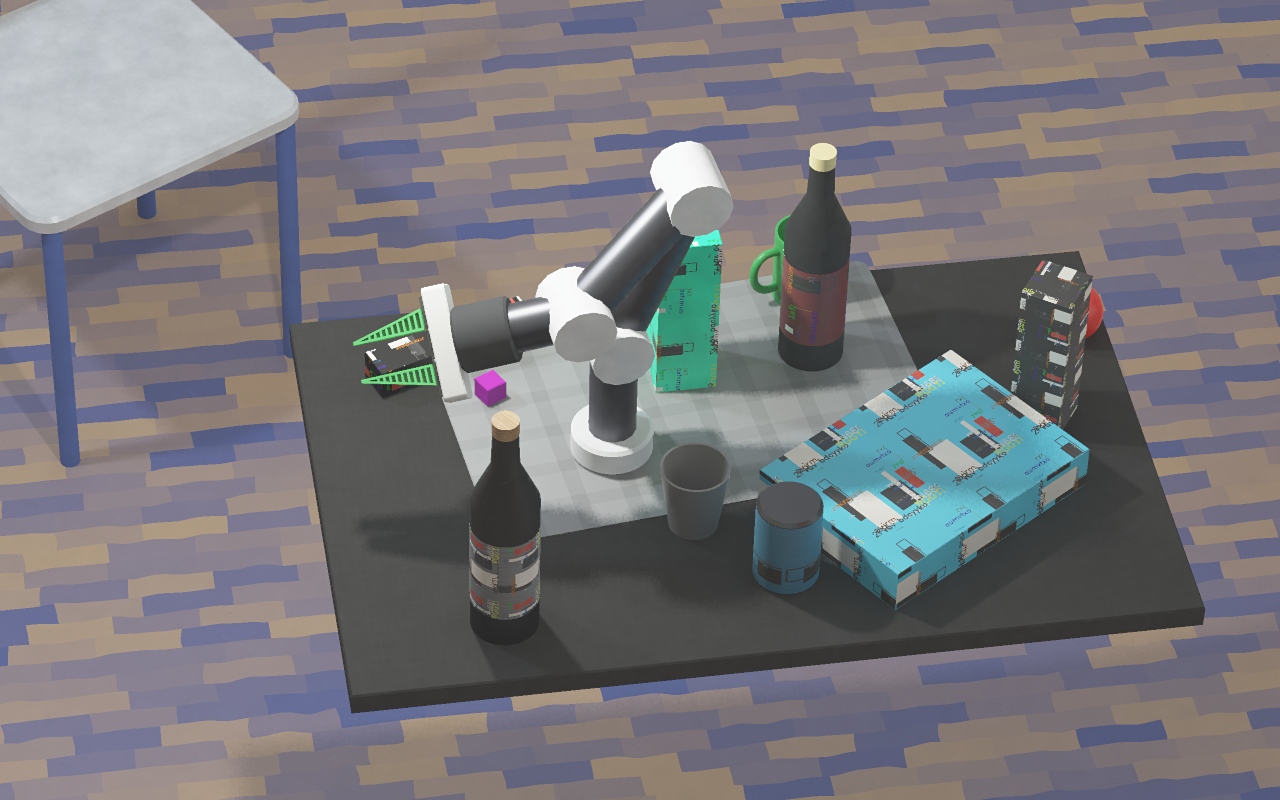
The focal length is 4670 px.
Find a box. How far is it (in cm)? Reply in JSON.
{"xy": [930, 476], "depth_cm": 521.0}
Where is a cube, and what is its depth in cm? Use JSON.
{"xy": [490, 388], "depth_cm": 534.0}
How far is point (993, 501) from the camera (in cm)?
518.3
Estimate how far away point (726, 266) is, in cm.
687.4
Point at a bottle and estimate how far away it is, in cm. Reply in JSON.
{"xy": [505, 542], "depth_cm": 497.4}
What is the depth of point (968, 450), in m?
5.242
